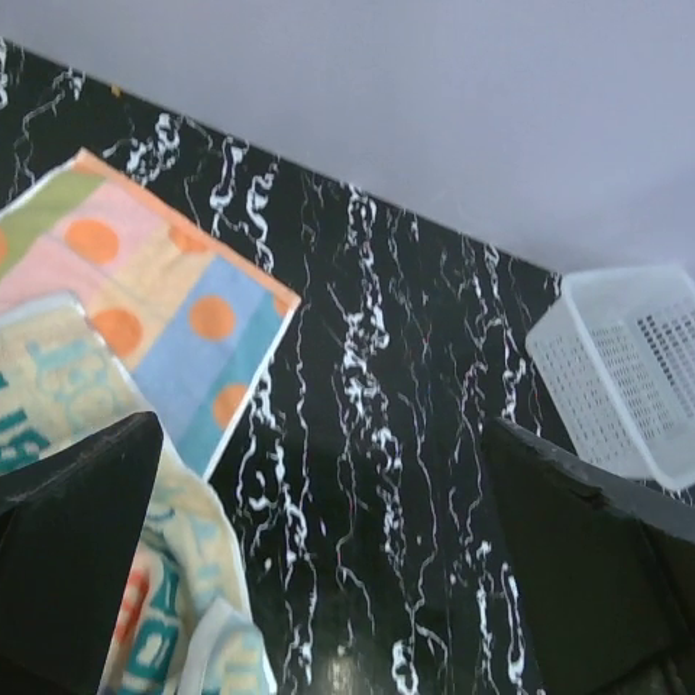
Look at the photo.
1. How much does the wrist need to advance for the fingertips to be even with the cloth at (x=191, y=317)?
Roughly 0.26m.
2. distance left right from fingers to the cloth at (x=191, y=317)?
About 0.12m left, I think.
